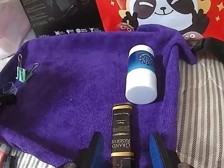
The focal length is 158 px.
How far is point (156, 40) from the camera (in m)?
0.220
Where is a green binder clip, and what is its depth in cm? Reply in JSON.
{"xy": [22, 74], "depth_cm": 25.6}
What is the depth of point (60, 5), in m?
0.266
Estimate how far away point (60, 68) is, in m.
0.261
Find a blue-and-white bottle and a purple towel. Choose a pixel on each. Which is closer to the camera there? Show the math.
Blue-and-white bottle: at (141, 78), depth ≈ 16.9 cm
Purple towel: at (77, 101), depth ≈ 20.8 cm
Depths: 16.9 < 20.8
Closer: blue-and-white bottle
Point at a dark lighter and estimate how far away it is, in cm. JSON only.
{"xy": [123, 142], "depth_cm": 15.3}
